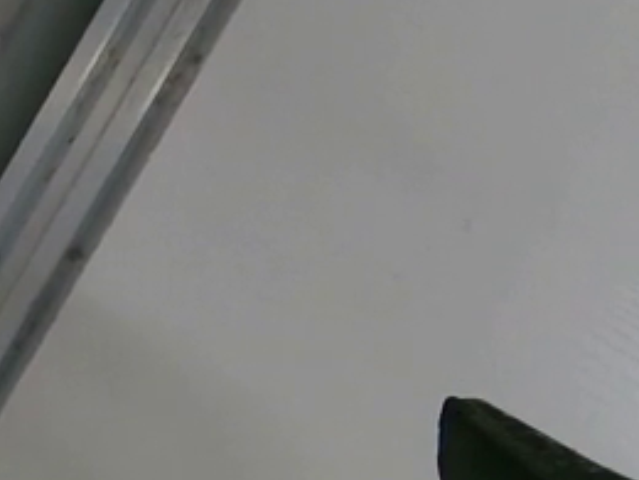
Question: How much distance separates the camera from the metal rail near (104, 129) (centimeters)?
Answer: 35.4 centimeters

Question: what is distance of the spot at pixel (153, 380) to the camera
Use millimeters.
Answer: 317 millimeters

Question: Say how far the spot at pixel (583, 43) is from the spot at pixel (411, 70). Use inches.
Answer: 2.1 inches

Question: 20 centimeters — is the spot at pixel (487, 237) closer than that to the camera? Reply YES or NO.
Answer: NO

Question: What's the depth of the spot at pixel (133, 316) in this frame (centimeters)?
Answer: 32.1 centimeters

